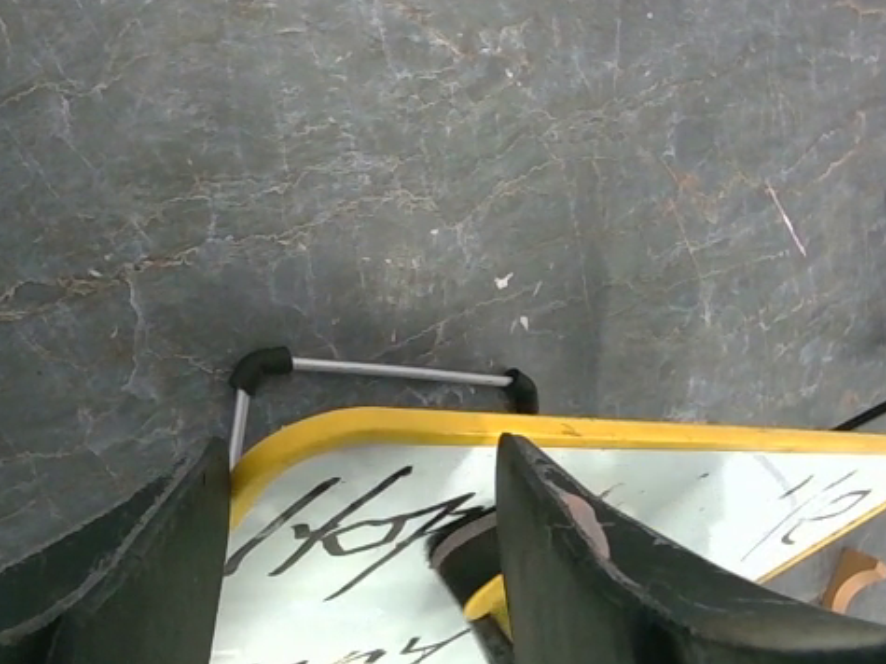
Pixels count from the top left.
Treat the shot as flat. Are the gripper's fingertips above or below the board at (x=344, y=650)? above
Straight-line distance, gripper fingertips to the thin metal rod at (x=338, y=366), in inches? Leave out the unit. 7.1
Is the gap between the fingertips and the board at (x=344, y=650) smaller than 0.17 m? yep
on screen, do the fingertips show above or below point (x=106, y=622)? above
